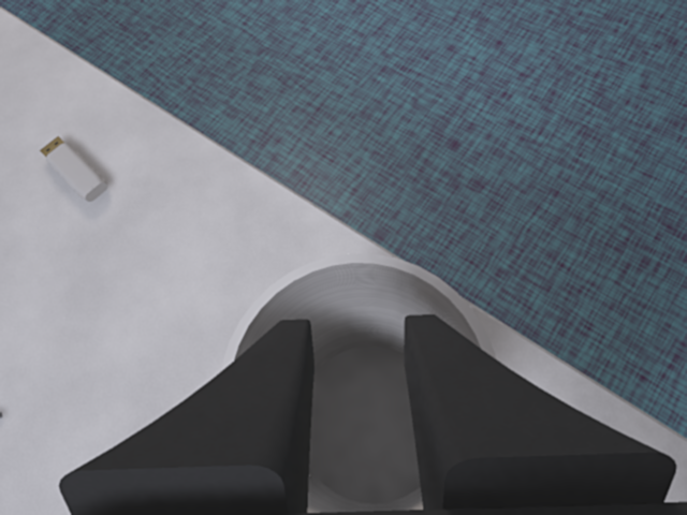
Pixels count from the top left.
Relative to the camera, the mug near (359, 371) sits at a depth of 0.251 meters.
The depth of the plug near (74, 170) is 0.305 meters.
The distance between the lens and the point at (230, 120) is 1.085 meters.
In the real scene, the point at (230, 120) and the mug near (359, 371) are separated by 0.933 meters, point to point.
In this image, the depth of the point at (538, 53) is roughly 1.083 meters.
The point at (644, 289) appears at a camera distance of 0.877 meters.
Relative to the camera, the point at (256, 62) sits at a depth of 1.139 meters.
